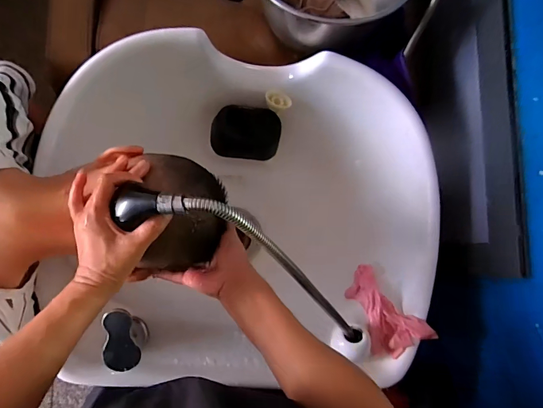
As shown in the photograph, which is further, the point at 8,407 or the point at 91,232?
the point at 91,232

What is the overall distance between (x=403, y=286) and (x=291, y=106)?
14.26 inches

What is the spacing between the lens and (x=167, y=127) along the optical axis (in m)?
0.63

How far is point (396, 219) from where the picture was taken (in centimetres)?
64.2

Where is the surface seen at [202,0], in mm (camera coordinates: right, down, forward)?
(-134, -382, 701)

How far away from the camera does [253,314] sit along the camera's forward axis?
40.1 cm

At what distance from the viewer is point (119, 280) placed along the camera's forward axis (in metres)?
0.36

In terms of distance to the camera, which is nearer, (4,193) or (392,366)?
(4,193)

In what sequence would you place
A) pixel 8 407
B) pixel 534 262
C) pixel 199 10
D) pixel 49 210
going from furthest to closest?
pixel 199 10 > pixel 534 262 > pixel 49 210 > pixel 8 407

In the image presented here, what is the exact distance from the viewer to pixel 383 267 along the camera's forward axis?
0.65 metres

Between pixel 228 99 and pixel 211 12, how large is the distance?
0.19 metres

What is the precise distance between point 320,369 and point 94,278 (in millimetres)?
246

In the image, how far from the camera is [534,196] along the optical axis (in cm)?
55.0

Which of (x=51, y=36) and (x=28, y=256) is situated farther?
(x=51, y=36)

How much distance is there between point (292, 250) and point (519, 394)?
413 mm

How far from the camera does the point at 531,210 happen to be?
0.55m

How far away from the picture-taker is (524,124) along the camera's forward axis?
0.57 metres

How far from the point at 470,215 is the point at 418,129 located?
0.562 feet

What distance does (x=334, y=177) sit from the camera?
702 millimetres

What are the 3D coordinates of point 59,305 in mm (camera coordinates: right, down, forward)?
(-197, 94, 323)

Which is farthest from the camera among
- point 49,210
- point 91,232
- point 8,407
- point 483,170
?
point 483,170

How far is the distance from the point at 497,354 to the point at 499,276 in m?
0.12

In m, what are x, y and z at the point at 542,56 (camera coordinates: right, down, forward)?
(0.371, -0.203, 0.552)
